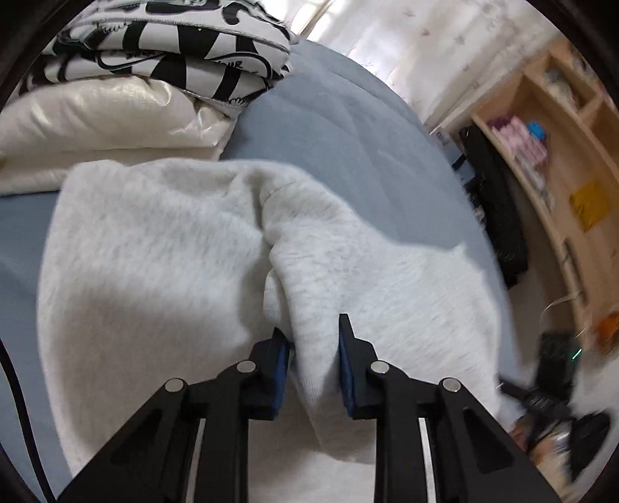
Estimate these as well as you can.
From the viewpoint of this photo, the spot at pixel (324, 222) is 13 cm away.
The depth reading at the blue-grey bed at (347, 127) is 34 cm.
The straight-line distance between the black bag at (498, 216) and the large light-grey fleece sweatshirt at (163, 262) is 115 cm.
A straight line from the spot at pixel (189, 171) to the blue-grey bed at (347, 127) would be 31 cm long.
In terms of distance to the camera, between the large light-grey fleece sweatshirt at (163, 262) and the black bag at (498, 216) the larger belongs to the black bag.
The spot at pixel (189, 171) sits 12 cm from the camera.
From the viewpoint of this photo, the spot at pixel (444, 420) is 5 cm away.
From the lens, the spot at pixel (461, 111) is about 83 cm away.
